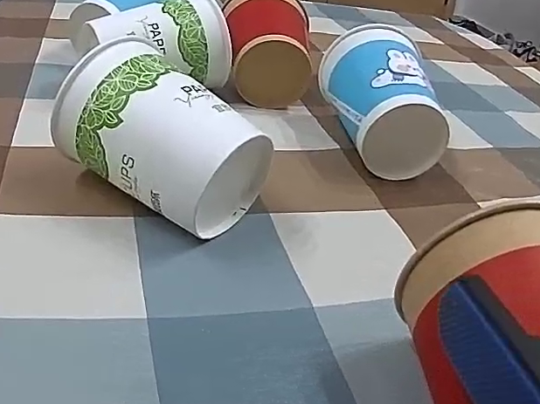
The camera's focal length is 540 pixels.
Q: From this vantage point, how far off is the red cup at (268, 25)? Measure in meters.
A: Roughly 0.410 meters.
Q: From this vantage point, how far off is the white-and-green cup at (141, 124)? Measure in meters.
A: Roughly 0.242 meters.
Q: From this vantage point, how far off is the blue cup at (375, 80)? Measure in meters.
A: Roughly 0.325 meters.
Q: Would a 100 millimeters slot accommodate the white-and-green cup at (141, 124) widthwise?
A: Yes.
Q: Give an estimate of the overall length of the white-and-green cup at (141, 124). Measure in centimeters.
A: Roughly 11.1 centimeters.
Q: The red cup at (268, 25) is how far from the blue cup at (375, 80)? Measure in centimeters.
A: Roughly 11.4 centimeters.
